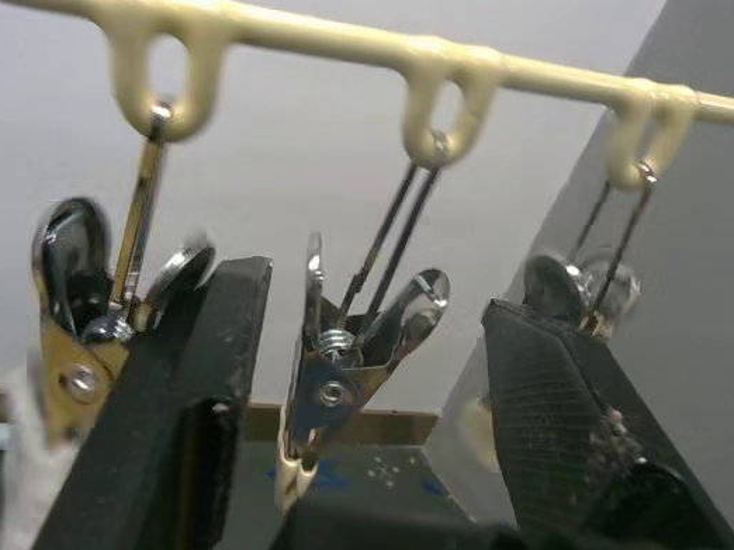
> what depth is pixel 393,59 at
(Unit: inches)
4.6
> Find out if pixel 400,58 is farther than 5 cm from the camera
Yep.
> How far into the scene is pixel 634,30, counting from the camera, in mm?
838
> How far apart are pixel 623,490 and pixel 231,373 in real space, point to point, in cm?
5.0
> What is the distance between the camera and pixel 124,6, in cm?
9.9
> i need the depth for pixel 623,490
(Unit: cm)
6.7
